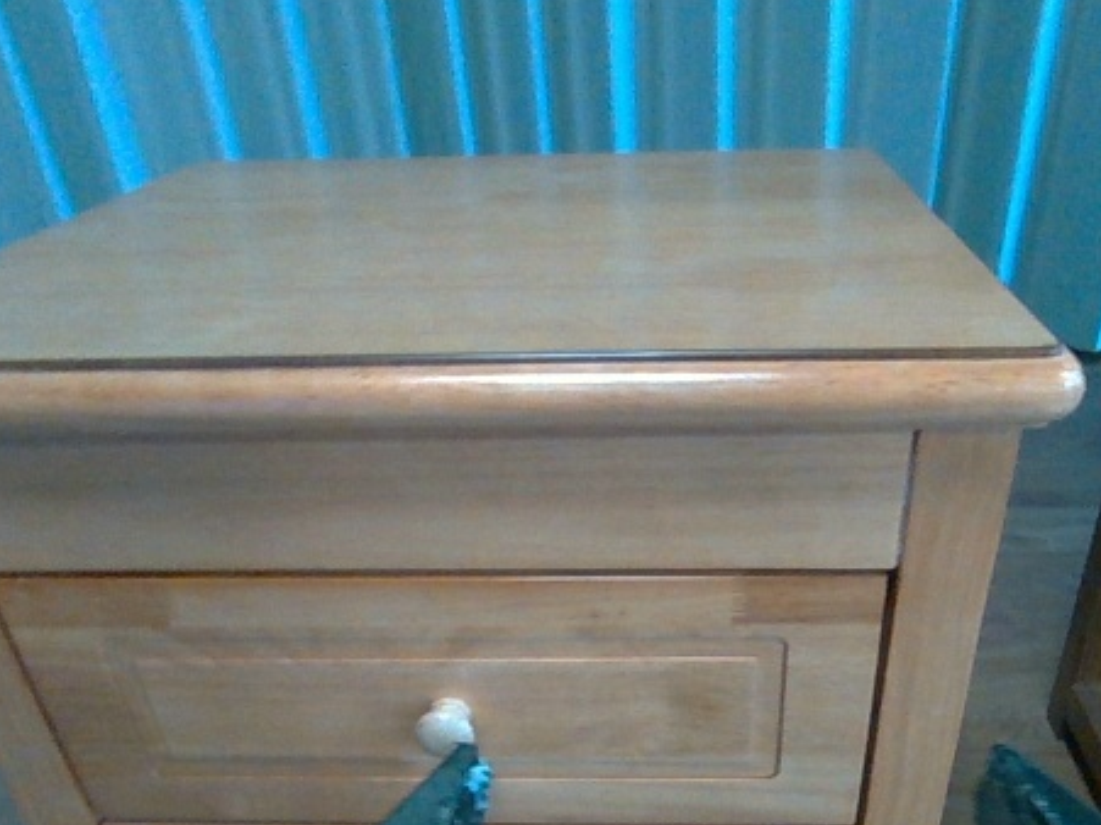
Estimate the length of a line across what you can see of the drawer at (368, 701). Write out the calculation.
Real size ≈ 37.1 cm
Opposite edges: (40, 701), (870, 701)
Apparent size = 870 − 40 = 830 px
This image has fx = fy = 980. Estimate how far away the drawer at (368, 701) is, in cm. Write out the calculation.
Distance from the camera = focal length × real size / apparent size = 980 × 37.1 / 830 = 43.8 cm
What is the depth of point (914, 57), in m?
1.373
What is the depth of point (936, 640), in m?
0.398
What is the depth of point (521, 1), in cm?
133.1
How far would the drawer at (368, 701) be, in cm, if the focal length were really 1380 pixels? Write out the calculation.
Distance from the camera = focal length × real size / apparent size = 1380 × 37.1 / 830 = 61.7 cm
